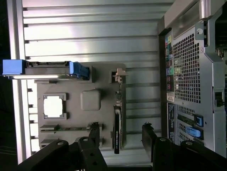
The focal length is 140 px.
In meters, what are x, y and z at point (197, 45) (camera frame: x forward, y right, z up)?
(0.214, 0.131, 0.064)

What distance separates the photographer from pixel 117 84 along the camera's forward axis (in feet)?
1.135

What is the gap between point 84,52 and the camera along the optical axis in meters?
0.348

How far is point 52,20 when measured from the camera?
346 mm

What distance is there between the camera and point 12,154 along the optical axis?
1223 millimetres

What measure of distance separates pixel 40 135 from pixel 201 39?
1.278ft

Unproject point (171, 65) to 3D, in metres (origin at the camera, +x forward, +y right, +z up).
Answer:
(0.304, 0.128, 0.047)

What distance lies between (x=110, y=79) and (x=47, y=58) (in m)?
0.176

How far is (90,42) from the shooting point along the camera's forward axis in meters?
0.347

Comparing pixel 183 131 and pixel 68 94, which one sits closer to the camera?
pixel 183 131

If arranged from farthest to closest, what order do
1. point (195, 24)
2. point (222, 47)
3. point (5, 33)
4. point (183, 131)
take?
point (5, 33) → point (222, 47) → point (183, 131) → point (195, 24)

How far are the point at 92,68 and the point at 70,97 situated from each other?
0.303ft

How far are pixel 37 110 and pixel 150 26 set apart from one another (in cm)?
35.2

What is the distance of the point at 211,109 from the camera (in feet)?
0.615

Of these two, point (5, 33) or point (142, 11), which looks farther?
point (5, 33)

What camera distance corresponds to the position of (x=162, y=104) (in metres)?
0.338

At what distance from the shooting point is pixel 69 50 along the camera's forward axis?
348 mm
